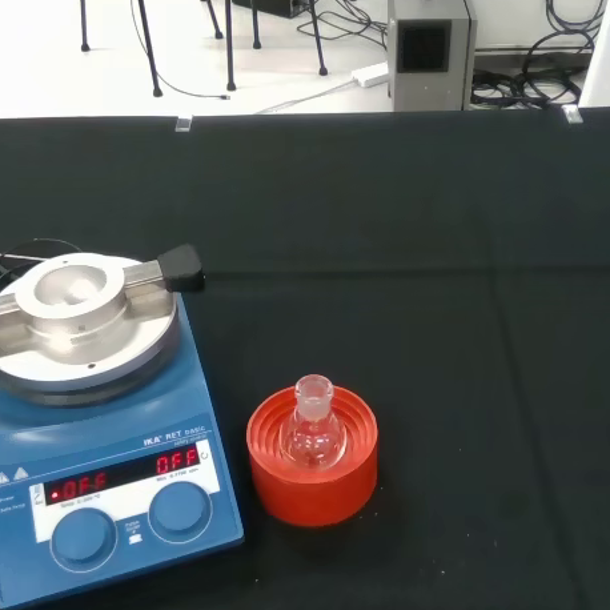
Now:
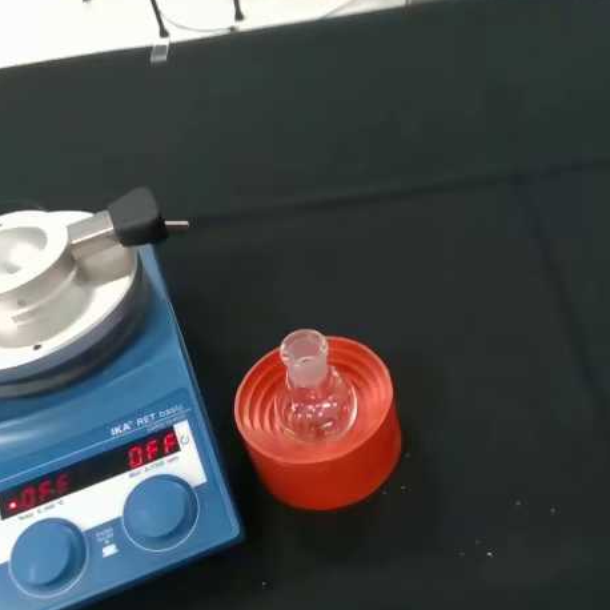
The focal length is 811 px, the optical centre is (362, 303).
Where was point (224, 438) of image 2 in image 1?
[228, 461]
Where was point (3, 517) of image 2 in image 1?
[47, 503]
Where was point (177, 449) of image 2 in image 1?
[197, 462]
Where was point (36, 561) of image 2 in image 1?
[74, 541]
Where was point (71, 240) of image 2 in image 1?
[126, 281]
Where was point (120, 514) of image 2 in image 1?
[146, 510]
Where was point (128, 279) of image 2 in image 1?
[168, 318]
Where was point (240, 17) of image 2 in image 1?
[232, 88]
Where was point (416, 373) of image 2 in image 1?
[392, 423]
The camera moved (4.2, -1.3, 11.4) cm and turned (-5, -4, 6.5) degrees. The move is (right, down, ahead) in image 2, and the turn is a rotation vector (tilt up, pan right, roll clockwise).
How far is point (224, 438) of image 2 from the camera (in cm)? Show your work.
Same point in image 1: (228, 461)
Lens distortion: small
Without the rotation = (228, 461) rotated by (5, 4, -6.5) degrees = (301, 398)
Parallax in x = 301 − 224 = 77 px
Pixels from centre = 301 − 362 = -61 px
Depth = (focal length × move right − pixels from centre × move ahead) / parallax = (811 × 4.2 − (-61) × 11.4) / 77 = (3406.2 − (-695.4)) / 77 = 4101.6 / 77 = 53.3 cm
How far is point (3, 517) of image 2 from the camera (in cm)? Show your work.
Same point in image 1: (47, 503)
Lens distortion: small
Without the rotation = (47, 503) rotated by (5, 4, -6.5) degrees = (135, 455)
Parallax in x = 135 − 3 = 132 px
Pixels from centre = 135 − 362 = -227 px
Depth = (focal length × move right − pixels from centre × move ahead) / parallax = (811 × 4.2 − (-227) × 11.4) / 132 = (3406.2 − (-2587.8)) / 132 = 5994 / 132 = 45.4 cm
